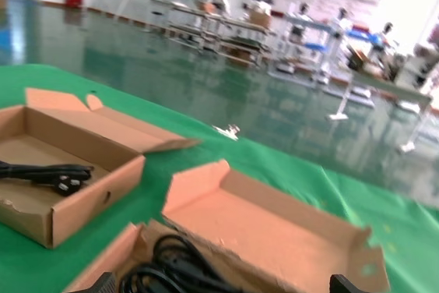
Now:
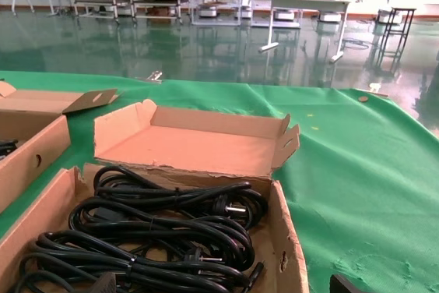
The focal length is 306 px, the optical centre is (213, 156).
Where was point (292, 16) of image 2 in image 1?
[368, 93]
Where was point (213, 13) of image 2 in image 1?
[290, 69]
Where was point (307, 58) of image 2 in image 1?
[372, 139]
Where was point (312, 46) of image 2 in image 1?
[380, 128]
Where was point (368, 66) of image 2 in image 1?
[437, 166]
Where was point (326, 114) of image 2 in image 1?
[405, 233]
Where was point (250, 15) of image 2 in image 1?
[326, 80]
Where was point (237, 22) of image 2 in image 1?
[311, 83]
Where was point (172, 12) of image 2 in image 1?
[252, 57]
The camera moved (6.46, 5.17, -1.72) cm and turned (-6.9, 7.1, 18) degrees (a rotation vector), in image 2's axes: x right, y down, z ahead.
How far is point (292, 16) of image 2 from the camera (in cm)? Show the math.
In image 1: (368, 93)
Lens distortion: small
Corrected for the turn = (368, 93) rotated by (6.9, -7.1, -18) degrees = (297, 19)
Shift in x = 297 - 292 = 5 px, too small to triangulate
Depth ~ 459.2 cm
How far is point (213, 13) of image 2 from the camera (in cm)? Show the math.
In image 1: (290, 69)
Lens distortion: small
Corrected for the turn = (290, 69) rotated by (6.9, -7.1, -18) degrees = (217, 16)
Shift in x = 217 - 213 = 4 px, too small to triangulate
Depth ~ 484.6 cm
